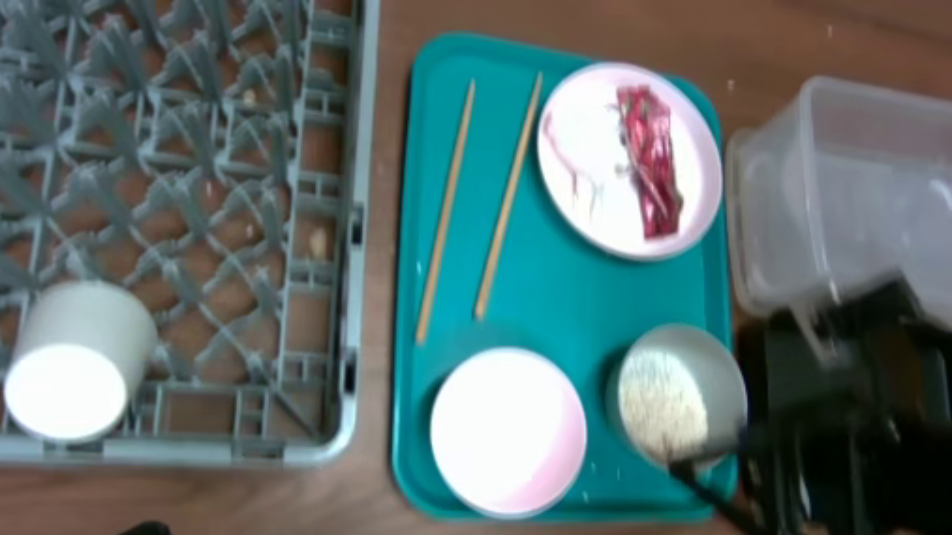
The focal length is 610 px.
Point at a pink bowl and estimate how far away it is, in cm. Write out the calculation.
Pixel: (506, 423)
Edge pixels: (507, 348), (507, 517)
Apparent size = 517 - 348 = 169 px
Real size: about 12.3 cm
Depth = focal length * real size / apparent size = 610 * 12.3 / 169 = 44.4 cm
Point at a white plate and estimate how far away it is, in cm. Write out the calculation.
Pixel: (594, 194)
Edge pixels: (572, 76), (686, 246)
Apparent size = sqrt((686 - 572)^2 + (246 - 76)^2) = 205 px
Real size: about 18.3 cm
Depth = focal length * real size / apparent size = 610 * 18.3 / 205 = 54.5 cm
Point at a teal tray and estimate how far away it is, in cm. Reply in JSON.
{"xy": [581, 299], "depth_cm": 53.4}
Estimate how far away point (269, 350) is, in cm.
45.3
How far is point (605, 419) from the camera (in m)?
0.520
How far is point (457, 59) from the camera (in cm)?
53.9
